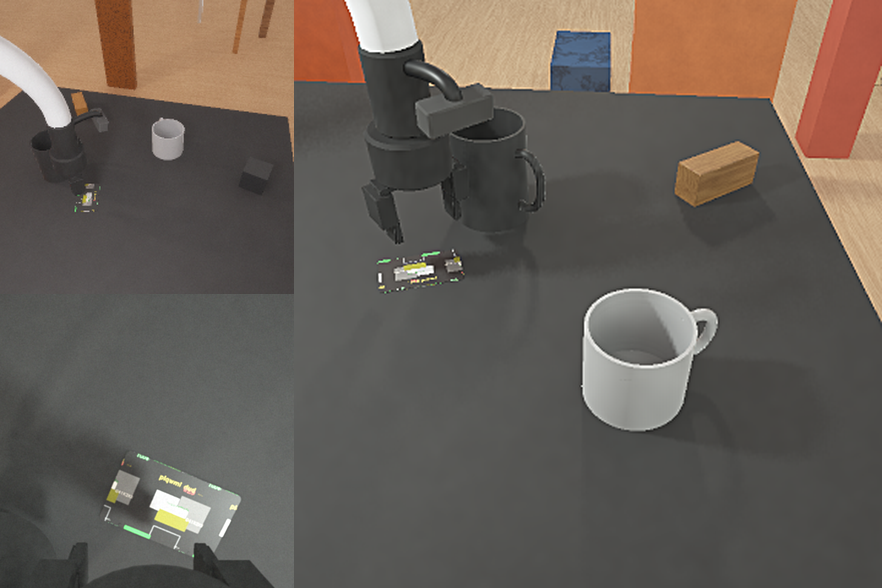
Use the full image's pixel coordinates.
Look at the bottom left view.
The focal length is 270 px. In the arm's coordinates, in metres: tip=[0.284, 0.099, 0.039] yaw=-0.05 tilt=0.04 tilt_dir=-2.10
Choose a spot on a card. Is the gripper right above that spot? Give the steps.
Card: at (168, 504)
Going straight down, the gripper lands at: (138, 531)
Gap right in the image ≈ 0.021 m
Gap up in the image ≈ 0.020 m
Image right, in the arm's axes = (cos(yaw), sin(yaw)) = (cos(-0.05), sin(-0.05)) = (0.999, -0.050)
Image up, in the arm's axes = (-sin(yaw), cos(yaw)) = (0.050, 0.999)
Move = gap right * image right + gap up * image up = 0.021 * (0.999, -0.050) + 0.020 * (0.050, 0.999) = (0.022, 0.019) m
Goal = tip + move = (0.284, 0.099) + (0.022, 0.019) = (0.306, 0.118) m
Length of the move = sqrt(0.022^2 + 0.019^2) = 0.029 m
Lined up (within 0.02 m)? 0.029 >= 0.02, so no
